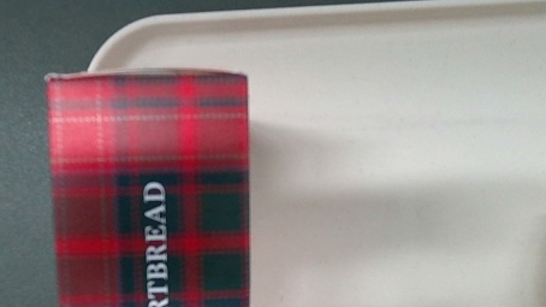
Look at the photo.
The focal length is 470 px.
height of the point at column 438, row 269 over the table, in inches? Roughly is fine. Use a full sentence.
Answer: Relative to the table, the height of the point at column 438, row 269 is 0 inches.
